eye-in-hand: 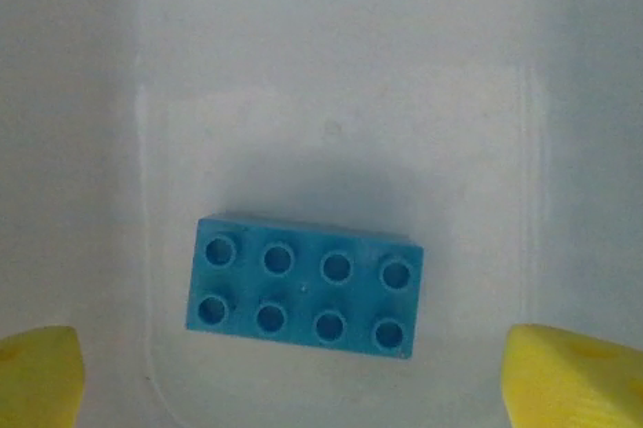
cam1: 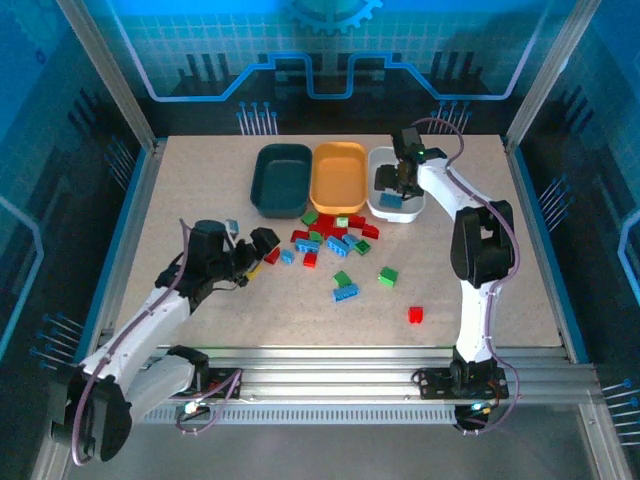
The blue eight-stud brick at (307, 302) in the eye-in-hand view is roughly 3.4cm across.
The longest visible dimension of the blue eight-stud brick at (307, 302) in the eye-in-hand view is 6.3cm.
